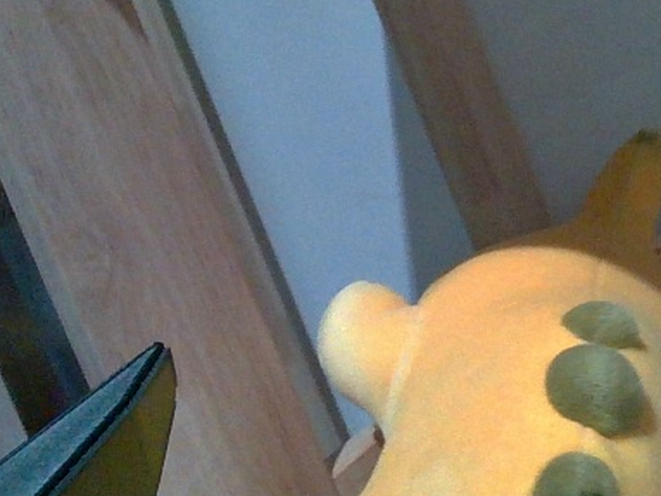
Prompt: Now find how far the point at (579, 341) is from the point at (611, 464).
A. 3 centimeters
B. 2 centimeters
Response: A

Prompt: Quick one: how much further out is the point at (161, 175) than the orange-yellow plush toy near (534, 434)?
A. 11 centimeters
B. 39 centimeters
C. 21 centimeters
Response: A

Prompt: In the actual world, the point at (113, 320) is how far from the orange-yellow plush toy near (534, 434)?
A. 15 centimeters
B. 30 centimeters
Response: A

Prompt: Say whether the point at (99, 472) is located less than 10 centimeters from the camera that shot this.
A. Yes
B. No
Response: A

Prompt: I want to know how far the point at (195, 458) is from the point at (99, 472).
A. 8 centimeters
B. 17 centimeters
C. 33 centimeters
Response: B

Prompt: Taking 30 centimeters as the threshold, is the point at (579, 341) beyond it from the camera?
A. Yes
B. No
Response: B

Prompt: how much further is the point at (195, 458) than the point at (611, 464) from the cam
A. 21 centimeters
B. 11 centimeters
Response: B

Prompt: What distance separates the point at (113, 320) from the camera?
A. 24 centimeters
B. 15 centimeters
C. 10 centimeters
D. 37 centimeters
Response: A

